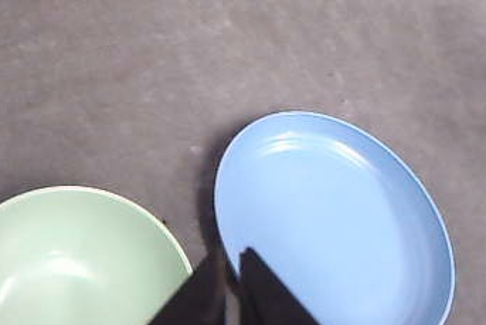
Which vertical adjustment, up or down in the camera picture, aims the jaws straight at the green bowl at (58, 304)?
Down.
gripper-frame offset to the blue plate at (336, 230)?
Right: 7.9cm, then down: 18.7cm, then forward: 33.0cm.
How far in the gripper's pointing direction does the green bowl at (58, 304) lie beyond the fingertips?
21.9cm.
